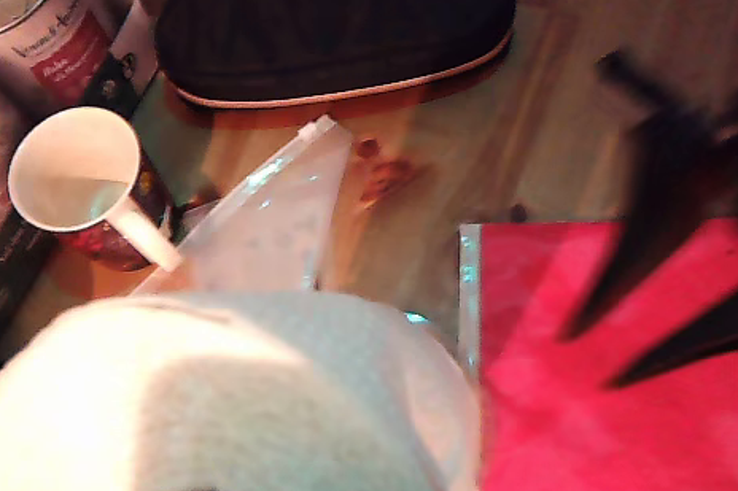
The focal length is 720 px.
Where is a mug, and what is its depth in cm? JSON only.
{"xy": [85, 183], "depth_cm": 46.8}
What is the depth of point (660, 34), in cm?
47.6
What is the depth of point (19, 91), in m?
0.461
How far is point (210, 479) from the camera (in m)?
0.096
